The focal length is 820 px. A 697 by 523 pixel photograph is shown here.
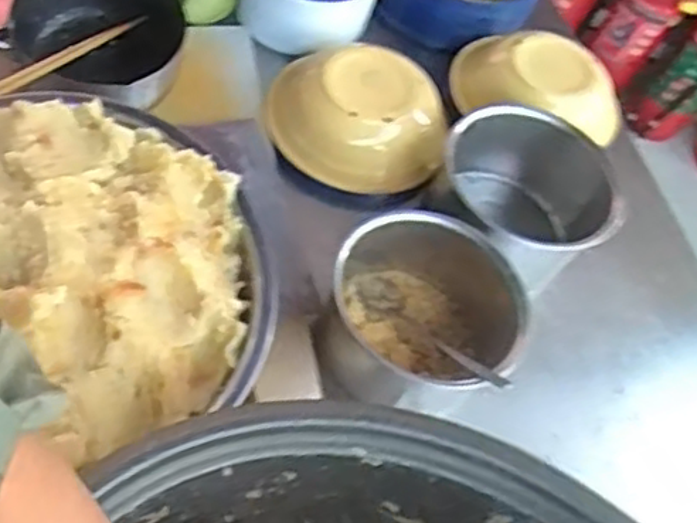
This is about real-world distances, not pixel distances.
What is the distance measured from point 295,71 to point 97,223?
364 mm

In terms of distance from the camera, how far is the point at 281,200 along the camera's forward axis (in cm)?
81.1

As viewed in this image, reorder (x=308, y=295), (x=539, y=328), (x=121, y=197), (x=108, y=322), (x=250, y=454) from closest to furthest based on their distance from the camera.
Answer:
(x=250, y=454), (x=108, y=322), (x=121, y=197), (x=308, y=295), (x=539, y=328)

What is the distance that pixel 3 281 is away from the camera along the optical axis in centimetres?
55.4

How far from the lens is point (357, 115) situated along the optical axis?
2.742ft

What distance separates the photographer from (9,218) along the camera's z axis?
567 mm

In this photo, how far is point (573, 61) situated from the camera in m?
0.894

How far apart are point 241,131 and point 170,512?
0.454 metres

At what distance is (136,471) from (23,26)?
0.546 m

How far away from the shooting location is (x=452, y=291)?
0.832 meters

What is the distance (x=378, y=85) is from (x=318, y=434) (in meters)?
0.449

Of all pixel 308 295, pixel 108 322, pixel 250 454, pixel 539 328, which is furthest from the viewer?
pixel 539 328

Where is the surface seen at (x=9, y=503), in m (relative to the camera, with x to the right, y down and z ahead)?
(-0.137, 0.100, 0.321)

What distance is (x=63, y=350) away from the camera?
1.804ft

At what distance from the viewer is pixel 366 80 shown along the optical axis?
846 millimetres

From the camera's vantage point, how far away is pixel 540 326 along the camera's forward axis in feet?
2.793

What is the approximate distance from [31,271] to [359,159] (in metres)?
0.393

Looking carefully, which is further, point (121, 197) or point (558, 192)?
point (558, 192)

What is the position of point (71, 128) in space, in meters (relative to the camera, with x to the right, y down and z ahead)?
(-0.228, -0.109, 0.642)

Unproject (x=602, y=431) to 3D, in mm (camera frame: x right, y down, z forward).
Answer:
(213, 147, 831)

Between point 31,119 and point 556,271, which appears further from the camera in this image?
point 556,271

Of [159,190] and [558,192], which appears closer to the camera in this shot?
[159,190]

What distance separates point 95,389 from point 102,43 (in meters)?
0.408
